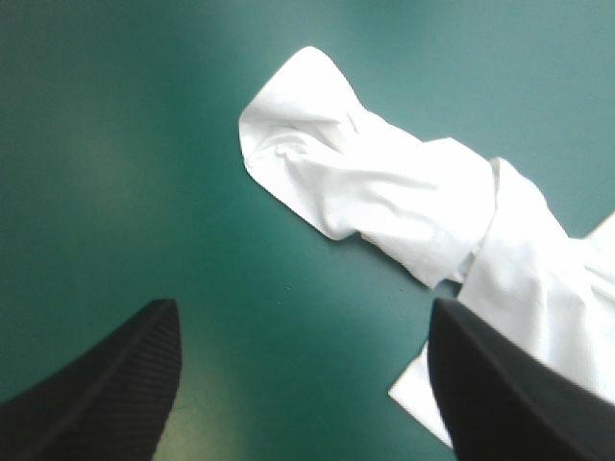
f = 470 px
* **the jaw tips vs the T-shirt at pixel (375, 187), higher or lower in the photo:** Lower.
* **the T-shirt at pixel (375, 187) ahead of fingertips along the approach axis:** 25.8 centimeters.
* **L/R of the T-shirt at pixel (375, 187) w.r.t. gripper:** Right.
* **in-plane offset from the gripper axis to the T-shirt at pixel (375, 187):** Right: 5.8 centimeters, down: 4.8 centimeters.
